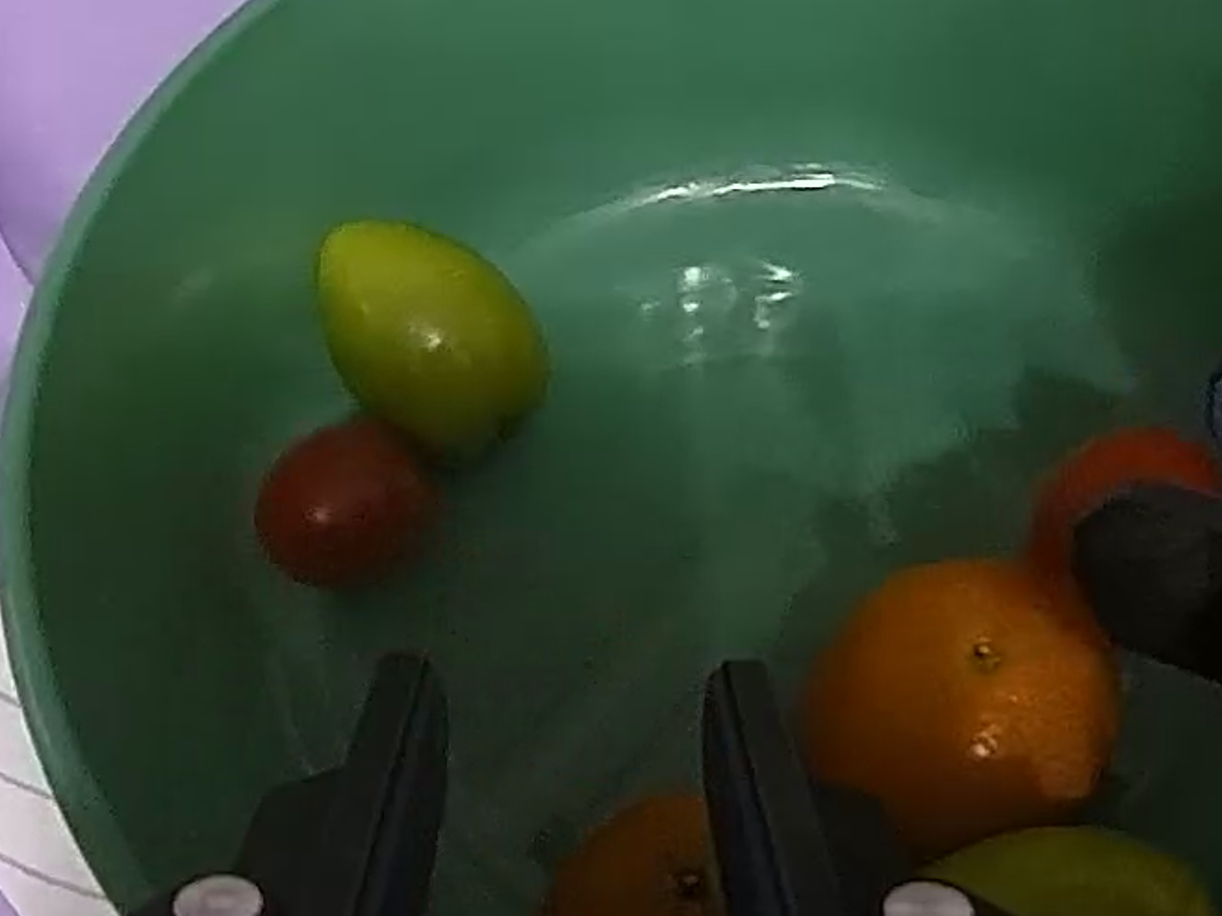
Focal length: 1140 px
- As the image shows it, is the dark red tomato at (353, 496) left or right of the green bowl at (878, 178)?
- left
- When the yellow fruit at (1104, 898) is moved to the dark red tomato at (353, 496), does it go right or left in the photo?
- left
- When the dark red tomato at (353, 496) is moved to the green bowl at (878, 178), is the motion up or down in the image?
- up
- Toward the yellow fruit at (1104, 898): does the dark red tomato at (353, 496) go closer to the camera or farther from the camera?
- closer
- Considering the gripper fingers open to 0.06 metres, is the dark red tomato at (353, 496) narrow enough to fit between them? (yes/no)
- yes
